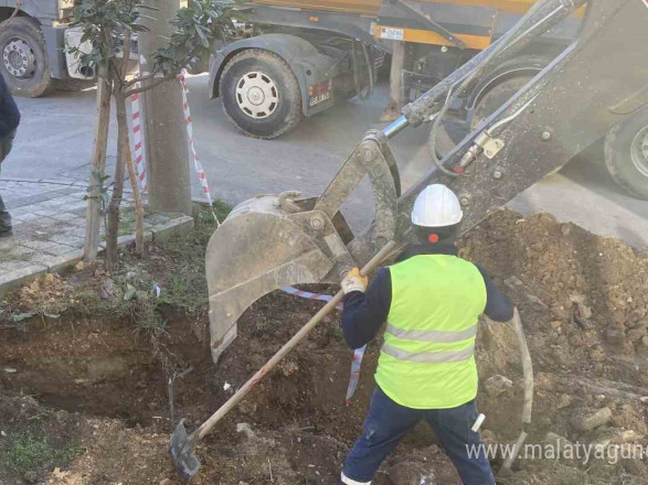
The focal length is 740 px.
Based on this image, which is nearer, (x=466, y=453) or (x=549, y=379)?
(x=466, y=453)

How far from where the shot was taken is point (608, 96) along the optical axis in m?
3.76

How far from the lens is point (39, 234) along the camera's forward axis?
602 cm

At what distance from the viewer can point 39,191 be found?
732cm

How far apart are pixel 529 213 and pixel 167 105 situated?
151 inches

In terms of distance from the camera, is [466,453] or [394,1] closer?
[466,453]

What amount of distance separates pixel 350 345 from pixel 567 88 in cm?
170

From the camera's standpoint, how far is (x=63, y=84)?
12.5 meters

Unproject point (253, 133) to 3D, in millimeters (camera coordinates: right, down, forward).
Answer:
(-970, -1490, 10083)

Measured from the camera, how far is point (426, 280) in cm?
314

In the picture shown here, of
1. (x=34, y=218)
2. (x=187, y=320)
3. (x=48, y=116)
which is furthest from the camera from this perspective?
(x=48, y=116)

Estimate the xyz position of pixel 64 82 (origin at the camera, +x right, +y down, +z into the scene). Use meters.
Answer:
(-4.45, -2.76, 12.43)

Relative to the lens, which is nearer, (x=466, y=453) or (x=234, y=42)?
(x=466, y=453)

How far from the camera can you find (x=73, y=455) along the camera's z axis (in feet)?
12.2

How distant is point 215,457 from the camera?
3.80 metres

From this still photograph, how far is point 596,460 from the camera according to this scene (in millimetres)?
3893

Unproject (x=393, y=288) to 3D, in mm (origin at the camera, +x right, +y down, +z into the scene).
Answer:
(294, 195, 3167)

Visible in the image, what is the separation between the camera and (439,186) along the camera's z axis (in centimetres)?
333

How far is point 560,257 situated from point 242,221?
295cm

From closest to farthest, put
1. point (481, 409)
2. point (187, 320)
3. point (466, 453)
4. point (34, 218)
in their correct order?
point (466, 453)
point (481, 409)
point (187, 320)
point (34, 218)

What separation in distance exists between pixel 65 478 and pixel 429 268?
2032 millimetres

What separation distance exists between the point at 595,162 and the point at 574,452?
587cm

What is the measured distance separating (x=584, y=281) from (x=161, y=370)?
3.17m
